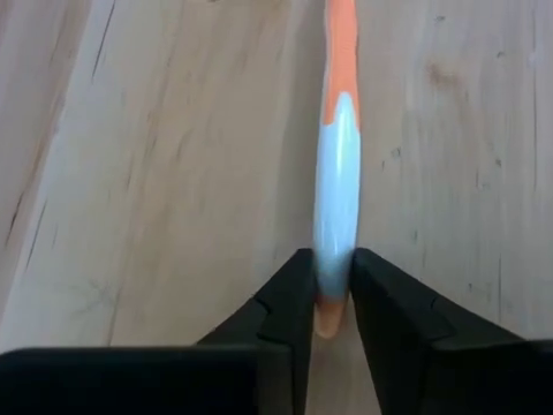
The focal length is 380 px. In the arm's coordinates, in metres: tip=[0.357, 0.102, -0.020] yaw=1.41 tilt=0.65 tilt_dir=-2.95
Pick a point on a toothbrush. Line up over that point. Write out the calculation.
Toothbrush: at (339, 142)
Going straight down, the gripper lands at: (341, 266)
Offset right in the image ~ 0.005 m
Offset up in the image ~ 0.028 m
Image right, in the arm's axes = (cos(yaw), sin(yaw)) = (cos(1.41), sin(1.41)) = (0.160, 0.987)
Image up, in the arm's axes = (-sin(yaw), cos(yaw)) = (-0.987, 0.160)
Move = offset right * image right + offset up * image up = 0.005 * (0.160, 0.987) + 0.028 * (-0.987, 0.160) = (-0.027, 0.009) m
Goal = tip + move = (0.357, 0.102) + (-0.027, 0.009) = (0.330, 0.111) m
Length of the move = sqrt((-0.027)**2 + 0.009**2) = 0.028 m
Lined up to begin with (within 0.02 m)? 0.028 >= 0.02, so no
